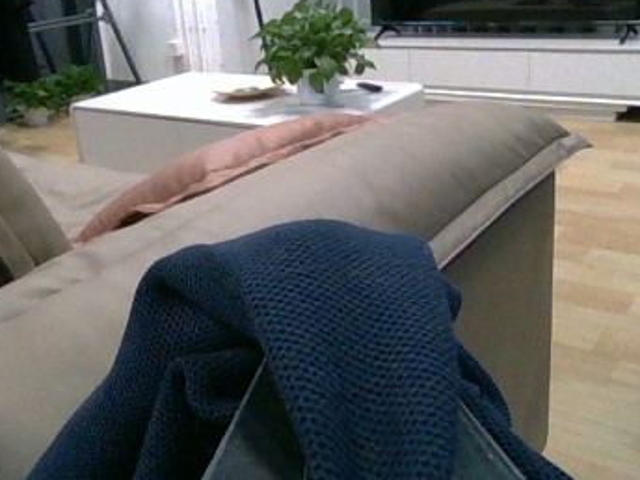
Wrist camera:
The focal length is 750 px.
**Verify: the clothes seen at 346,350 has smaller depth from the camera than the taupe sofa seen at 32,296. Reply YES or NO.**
YES

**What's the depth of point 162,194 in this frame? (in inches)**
41.7

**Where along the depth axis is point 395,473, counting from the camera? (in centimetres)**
6.8

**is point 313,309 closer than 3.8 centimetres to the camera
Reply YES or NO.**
NO

